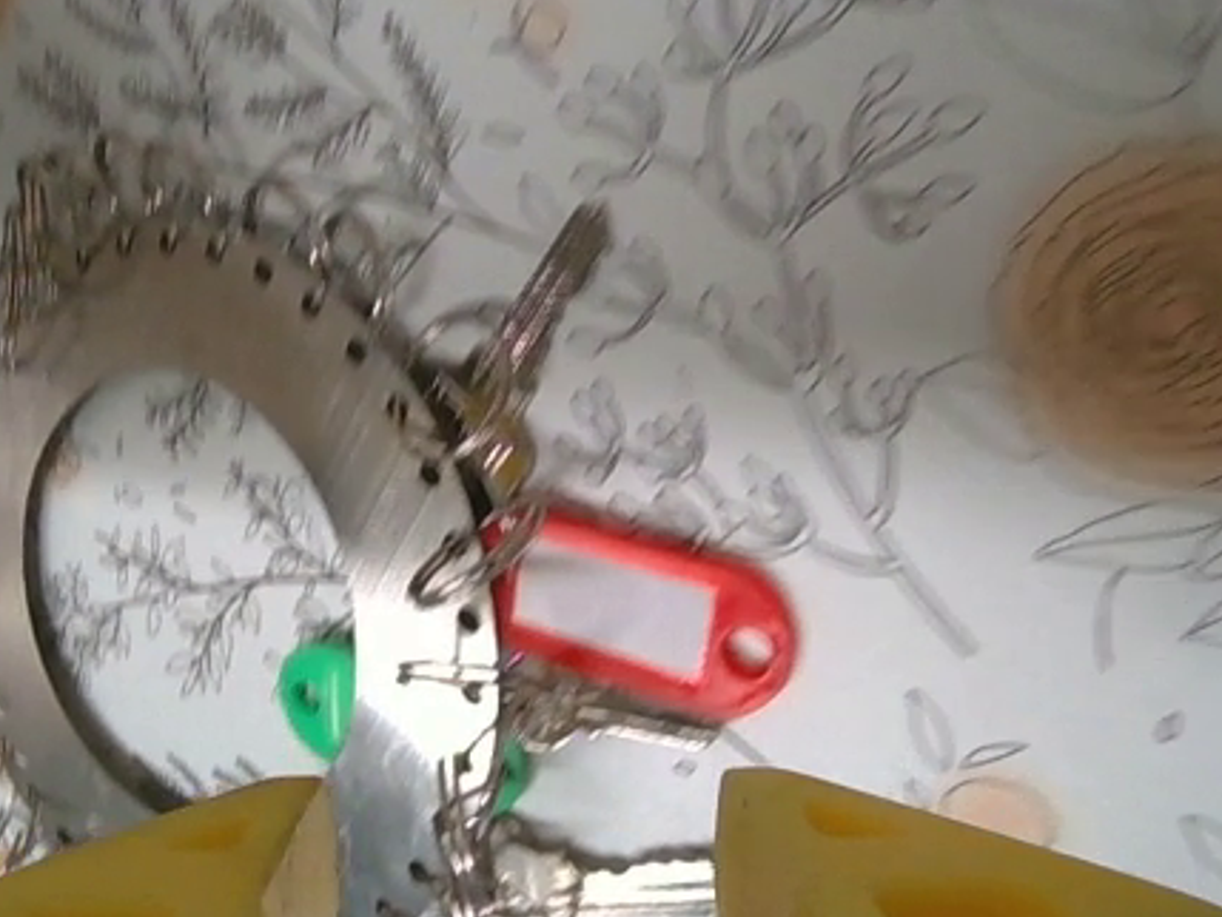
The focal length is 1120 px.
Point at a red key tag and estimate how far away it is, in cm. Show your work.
Location: (679, 625)
Endpoints: (506, 572), (794, 662)
Size in pixels = √((794 - 506)² + (662 - 572)²) = 302 px
Actual size ≈ 4.5 cm
Depth = focal length × actual size / size in pixels = 1120 × 4.5 / 302 = 16.7 cm
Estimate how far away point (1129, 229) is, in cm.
12.4
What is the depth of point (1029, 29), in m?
0.127
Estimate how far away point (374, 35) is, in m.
0.172
